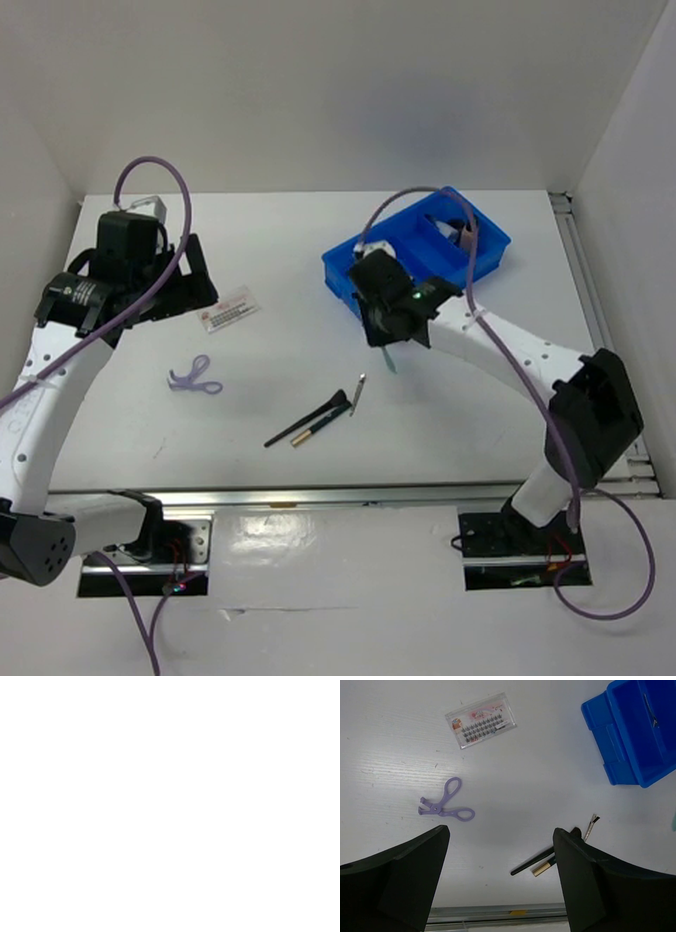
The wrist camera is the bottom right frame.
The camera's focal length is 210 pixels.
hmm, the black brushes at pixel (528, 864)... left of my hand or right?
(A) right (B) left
(A) right
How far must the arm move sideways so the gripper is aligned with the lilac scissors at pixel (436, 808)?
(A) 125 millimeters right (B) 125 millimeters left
(B) 125 millimeters left
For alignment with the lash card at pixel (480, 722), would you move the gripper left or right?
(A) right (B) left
(B) left
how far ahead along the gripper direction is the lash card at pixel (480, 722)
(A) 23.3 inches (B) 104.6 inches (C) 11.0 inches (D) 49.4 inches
(C) 11.0 inches
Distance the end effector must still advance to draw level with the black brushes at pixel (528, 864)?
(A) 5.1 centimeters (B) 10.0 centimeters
(B) 10.0 centimeters
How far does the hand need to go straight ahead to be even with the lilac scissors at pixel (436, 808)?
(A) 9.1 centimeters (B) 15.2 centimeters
(B) 15.2 centimeters
